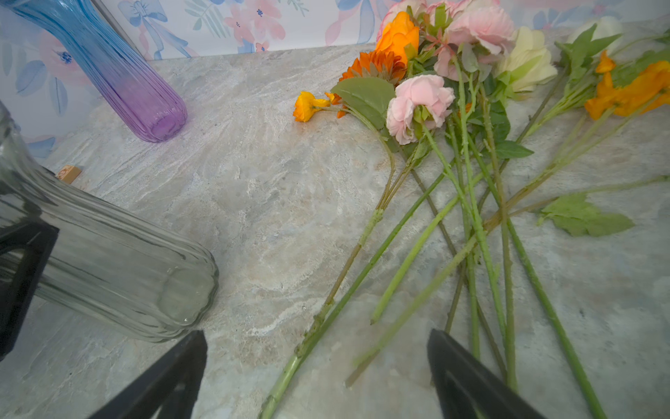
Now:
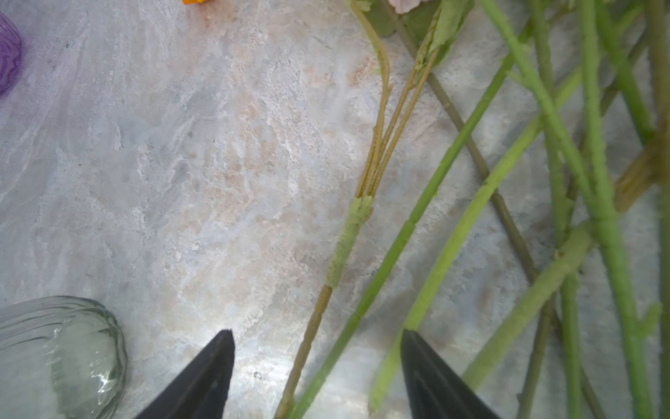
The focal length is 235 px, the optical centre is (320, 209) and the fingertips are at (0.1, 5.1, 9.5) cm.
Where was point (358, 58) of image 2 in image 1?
[380, 159]
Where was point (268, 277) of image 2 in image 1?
[319, 253]
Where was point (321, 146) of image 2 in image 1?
[357, 193]
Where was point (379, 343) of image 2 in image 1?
[378, 291]
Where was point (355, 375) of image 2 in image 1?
[364, 309]
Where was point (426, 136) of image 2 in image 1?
[410, 196]
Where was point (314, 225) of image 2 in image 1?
[349, 230]
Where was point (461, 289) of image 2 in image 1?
[423, 267]
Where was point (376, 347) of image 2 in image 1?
[377, 294]
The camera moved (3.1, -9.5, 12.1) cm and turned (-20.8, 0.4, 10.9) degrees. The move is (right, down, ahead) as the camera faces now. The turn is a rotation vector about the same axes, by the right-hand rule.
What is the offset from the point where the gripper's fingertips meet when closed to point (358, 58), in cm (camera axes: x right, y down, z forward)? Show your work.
Match in image 1: (380, 159)
Lens distortion: small, but non-square pixels can throw off triangulation
Depth by eye: about 16.0 cm
Right of the camera: about 2.6 cm
Down from the camera: about -9.6 cm
Offset = (right, down, depth) - fingertips = (2.6, -9.6, 16.0) - (0.1, 5.1, 9.5) = (2.5, -14.7, 6.5) cm
Would the fingertips close on that exact spot? no
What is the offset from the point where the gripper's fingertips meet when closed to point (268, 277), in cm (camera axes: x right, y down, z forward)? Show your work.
Match in image 1: (319, 253)
Lens distortion: small
Without the rotation = (319, 253) rotated by (20.8, -0.4, -10.9) degrees = (318, 167)
Parallax in y = 167 - 277 = -110 px
Pixels from centre = 167 - 209 = -42 px
Depth = (focal length * move down - pixels from centre * move ahead) / parallax = (235 * (-9.5) - (-42) * 12.1) / (-110) = (-2232.5 - (-508.2)) / (-110) = -1724.3 / (-110) = 15.7 cm
Right of the camera: about -3.4 cm
Down from the camera: about 4.2 cm
Offset = (right, down, depth) - fingertips = (-3.4, 4.2, 15.7) - (0.1, 5.1, 9.5) = (-3.5, -0.9, 6.2) cm
Would the fingertips close on that exact spot? no
